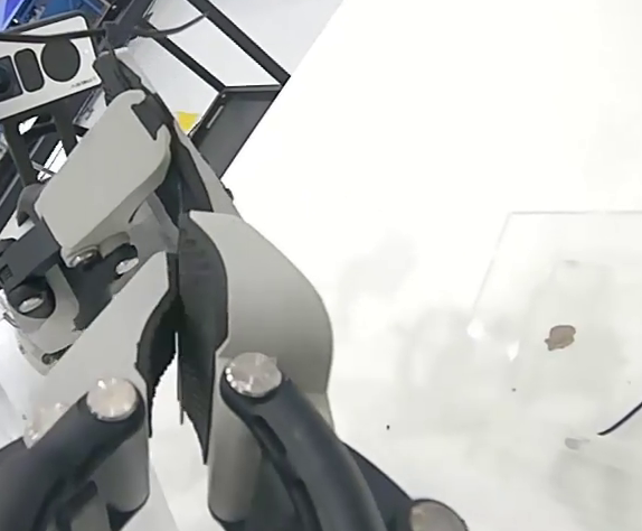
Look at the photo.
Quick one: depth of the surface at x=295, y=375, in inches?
approximately 3.7 inches
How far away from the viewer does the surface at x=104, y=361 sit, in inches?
approximately 3.6 inches
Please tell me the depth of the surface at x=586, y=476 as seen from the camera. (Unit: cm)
approximately 24.8 centimetres
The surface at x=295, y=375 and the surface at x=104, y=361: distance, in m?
approximately 0.033 metres
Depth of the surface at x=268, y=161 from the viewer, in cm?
approximately 53.8 centimetres
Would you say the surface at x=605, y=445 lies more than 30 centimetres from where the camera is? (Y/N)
N
